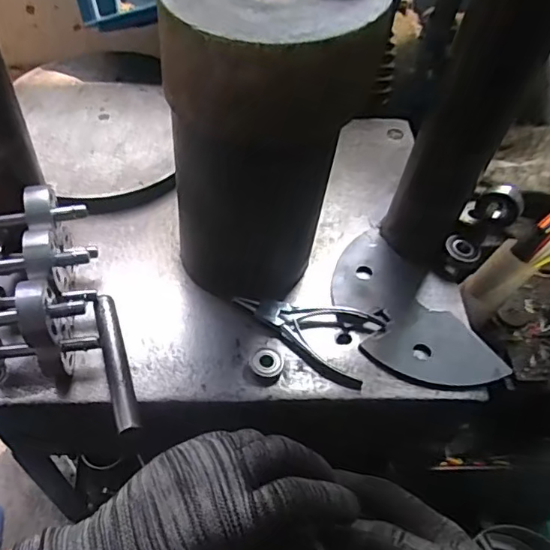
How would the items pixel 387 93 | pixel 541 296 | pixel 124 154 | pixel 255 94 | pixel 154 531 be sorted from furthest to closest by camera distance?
pixel 387 93 > pixel 541 296 > pixel 124 154 > pixel 255 94 > pixel 154 531

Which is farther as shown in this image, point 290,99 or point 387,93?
point 387,93

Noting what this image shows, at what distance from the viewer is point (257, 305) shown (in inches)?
19.90

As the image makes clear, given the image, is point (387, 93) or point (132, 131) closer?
point (132, 131)

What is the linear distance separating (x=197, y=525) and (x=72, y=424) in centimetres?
37.4

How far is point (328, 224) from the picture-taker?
0.600 meters

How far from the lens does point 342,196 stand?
63.1 centimetres

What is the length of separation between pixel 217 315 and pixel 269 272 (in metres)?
0.065

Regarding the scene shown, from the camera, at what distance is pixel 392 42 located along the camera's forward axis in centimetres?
83.2

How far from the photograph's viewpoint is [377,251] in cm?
57.9

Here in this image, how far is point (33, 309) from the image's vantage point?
381mm

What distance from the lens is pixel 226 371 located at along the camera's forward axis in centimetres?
47.8

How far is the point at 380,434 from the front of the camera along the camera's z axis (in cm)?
56.5

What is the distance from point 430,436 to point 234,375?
8.80 inches

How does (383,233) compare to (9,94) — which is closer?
(9,94)

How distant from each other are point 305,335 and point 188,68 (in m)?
0.252

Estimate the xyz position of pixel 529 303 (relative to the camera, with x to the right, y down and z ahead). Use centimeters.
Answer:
(28.9, 4.0, 67.4)

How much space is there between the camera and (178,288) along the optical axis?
0.532 meters

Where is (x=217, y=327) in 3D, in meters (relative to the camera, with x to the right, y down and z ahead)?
(-0.056, 0.051, 0.505)

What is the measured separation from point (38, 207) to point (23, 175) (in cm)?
4.5

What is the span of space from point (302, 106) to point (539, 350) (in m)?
0.420

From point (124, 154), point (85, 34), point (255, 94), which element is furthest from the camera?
point (85, 34)

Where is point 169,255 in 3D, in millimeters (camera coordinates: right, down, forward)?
(-111, -19, 558)
